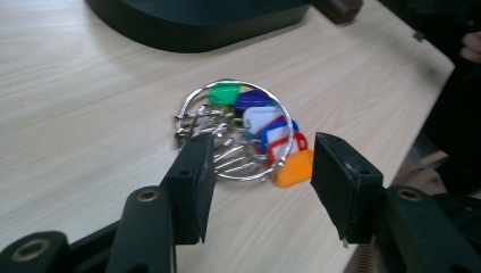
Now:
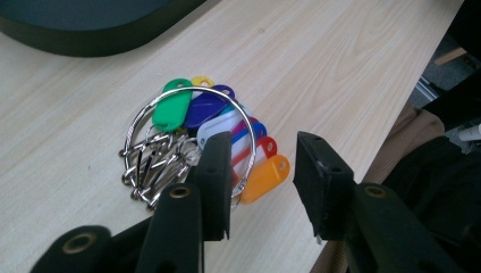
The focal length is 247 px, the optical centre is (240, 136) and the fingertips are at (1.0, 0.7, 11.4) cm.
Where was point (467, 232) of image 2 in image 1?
out of view
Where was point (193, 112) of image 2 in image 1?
[242, 98]
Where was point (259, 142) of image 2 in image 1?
[294, 136]
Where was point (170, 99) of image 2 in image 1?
[223, 86]
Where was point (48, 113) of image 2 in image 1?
[120, 76]
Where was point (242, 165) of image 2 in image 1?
[280, 149]
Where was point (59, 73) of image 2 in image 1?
[135, 54]
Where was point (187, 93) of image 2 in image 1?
[237, 85]
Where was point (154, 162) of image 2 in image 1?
[205, 127]
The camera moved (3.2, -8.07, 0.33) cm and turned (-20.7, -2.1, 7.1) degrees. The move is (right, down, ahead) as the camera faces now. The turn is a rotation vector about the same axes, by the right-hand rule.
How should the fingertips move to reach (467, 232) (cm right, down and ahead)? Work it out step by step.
Same point in image 1: out of view, so can't triangulate
Depth ≈ 24.3 cm
Right of the camera ≈ 22.5 cm
Down from the camera ≈ 9.5 cm
From the fingertips = (right, down, depth) − fingertips = (22.5, 9.5, 24.3) − (1.0, 0.7, 11.4) = (21.5, 8.8, 12.9) cm
Would closing now pinch that exact spot? no
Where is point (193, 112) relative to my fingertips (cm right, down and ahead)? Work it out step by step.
Same point in image 1: (242, 98)
Lens distortion: small
Without the rotation = (242, 98) rotated by (20.7, 2.1, -7.1) degrees = (241, -4)
Shift in y = -4 − 112 = -116 px
Pixels from centre = -4 − 136 = -140 px
Depth = (focal length × move down − pixels from centre × move ahead) ÷ shift = (247 × (-8.07) − (-140) × 0.33) ÷ (-116) = (-1993.29 − (-46.2)) ÷ (-116) = -1947.09 ÷ (-116) = 16.8 cm
Right of the camera = (x − centre x) × depth ÷ focal length = (193 − 240) × 16.8 ÷ 247 = -3.2 cm
Down from the camera = (y − centre y) × depth ÷ focal length = (112 − 136) × 16.8 ÷ 247 = -1.6 cm
From the fingertips = (right, down, depth) − fingertips = (-3.2, -1.6, 16.8) − (1.0, 0.7, 11.4) = (-4.2, -2.3, 5.4) cm
Would closing now pinch that exact spot? no
